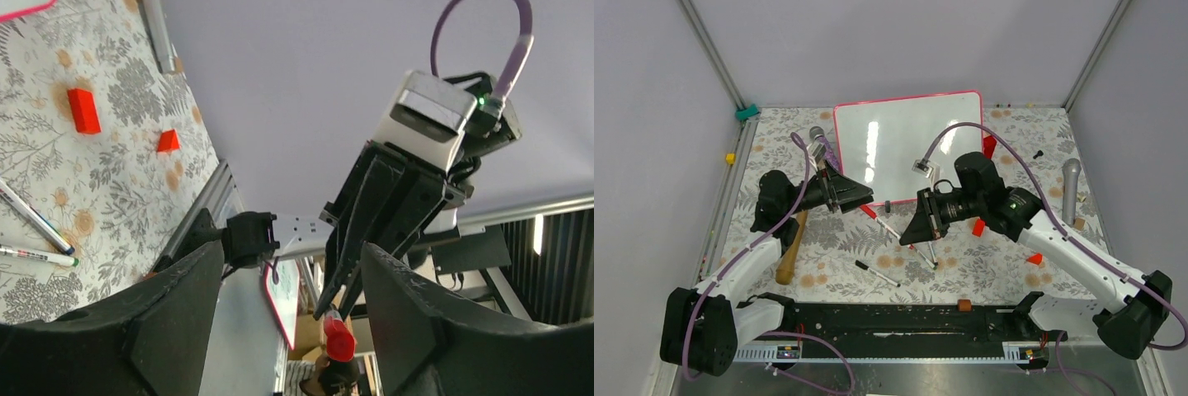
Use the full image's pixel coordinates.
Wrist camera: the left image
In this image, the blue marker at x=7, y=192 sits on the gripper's left.
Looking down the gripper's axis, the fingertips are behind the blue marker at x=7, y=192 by 125mm.
